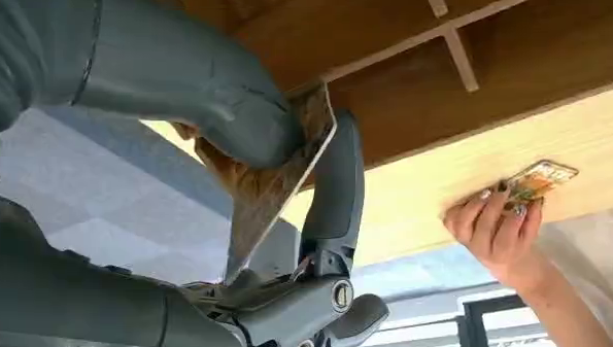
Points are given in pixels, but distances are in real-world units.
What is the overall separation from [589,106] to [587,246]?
43.4 centimetres

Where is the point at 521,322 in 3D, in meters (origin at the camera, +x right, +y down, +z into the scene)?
(1.526, 1.061, 3.101)

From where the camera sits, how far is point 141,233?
228.1cm

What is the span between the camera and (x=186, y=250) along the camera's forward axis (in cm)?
248.1

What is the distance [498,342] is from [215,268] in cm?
210.9

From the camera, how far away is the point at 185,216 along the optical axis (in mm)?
2188

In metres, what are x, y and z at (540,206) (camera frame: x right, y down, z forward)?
(0.252, 0.036, 0.477)

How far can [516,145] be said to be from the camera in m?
0.396

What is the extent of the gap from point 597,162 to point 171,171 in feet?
5.513

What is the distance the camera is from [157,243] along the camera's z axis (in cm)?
239.0

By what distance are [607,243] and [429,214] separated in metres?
0.356

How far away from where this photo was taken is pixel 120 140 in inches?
66.79

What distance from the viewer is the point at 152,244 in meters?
2.386

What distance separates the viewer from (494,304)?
3.210m

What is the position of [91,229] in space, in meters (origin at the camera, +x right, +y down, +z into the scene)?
(-1.075, 0.278, 2.204)

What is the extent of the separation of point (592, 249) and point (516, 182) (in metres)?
0.342

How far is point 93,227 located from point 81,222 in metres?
0.057

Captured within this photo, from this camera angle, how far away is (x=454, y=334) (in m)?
3.286
